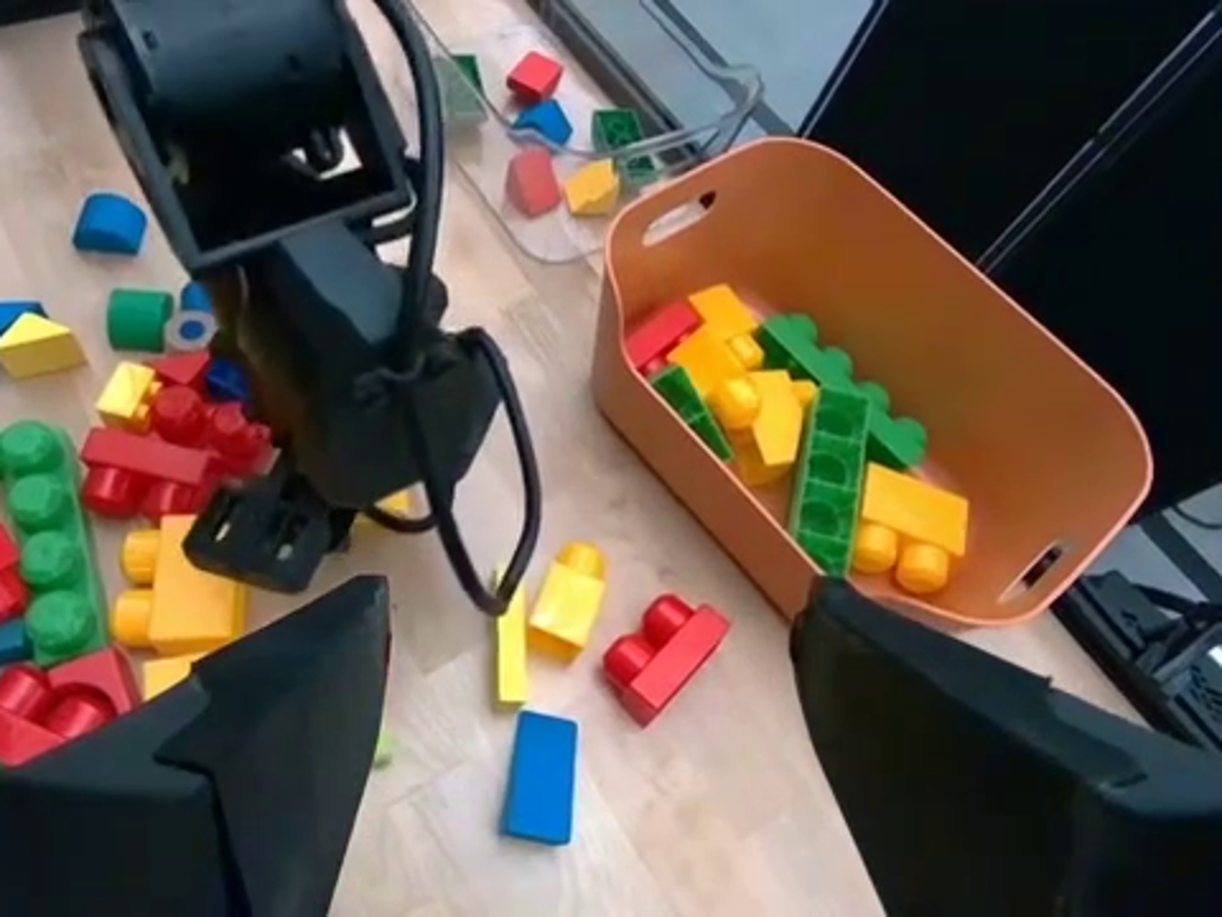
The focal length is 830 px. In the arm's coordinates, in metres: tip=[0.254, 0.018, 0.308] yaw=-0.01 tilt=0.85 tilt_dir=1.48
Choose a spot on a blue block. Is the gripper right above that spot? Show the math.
Blue block: pixel (535, 816)
Going straight down, the gripper lands at: (481, 815)
Gap right in the picture: about 0.024 m
Gap up in the picture: about -0.002 m
Picture right, in the arm's axes = (cos(yaw), sin(yaw)) = (cos(-0.01), sin(-0.01)) = (1.000, -0.010)
Picture up, in the arm's axes = (-sin(yaw), cos(yaw)) = (0.010, 1.000)
Move = gap right * picture right + gap up * picture up = 0.024 * (1.000, -0.010) + (-0.002) * (0.010, 1.000) = (0.024, -0.002) m
Target = tip + move = (0.254, 0.018) + (0.024, -0.002) = (0.278, 0.016) m
Length of the move = sqrt(0.024^2 + (-0.002)^2) = 0.024 m
Lined up (within 0.02 m)? 0.024 >= 0.02, so no
